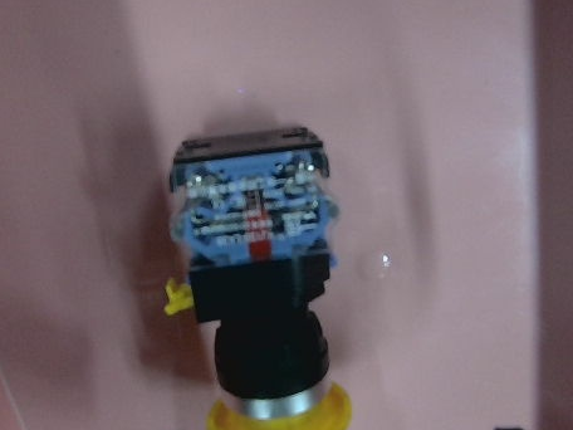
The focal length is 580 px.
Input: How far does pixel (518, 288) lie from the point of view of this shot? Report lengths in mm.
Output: It's 173 mm away.
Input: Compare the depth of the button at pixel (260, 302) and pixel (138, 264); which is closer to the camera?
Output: The button at pixel (260, 302), it seems.
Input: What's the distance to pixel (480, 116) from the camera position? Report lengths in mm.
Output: About 155 mm.
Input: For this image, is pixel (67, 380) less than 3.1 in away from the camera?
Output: No
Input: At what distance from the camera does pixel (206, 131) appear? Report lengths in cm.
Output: It's 15 cm away.
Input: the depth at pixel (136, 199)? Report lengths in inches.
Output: Estimated at 6 in.
